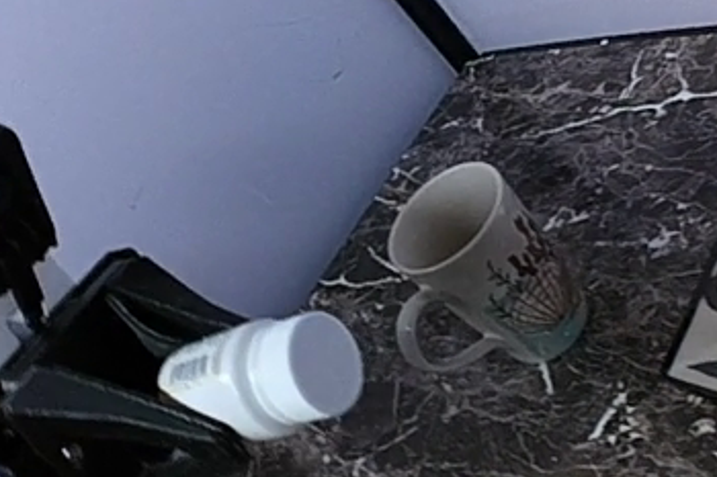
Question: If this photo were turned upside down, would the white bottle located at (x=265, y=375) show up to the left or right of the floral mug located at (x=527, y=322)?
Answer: right

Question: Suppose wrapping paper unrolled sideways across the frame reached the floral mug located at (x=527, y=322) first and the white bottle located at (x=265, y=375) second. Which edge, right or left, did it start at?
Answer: right

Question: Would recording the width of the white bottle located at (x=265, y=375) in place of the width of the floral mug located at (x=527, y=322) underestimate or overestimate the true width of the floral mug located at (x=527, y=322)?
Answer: underestimate

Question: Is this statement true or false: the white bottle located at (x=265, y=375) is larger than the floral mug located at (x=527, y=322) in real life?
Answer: false

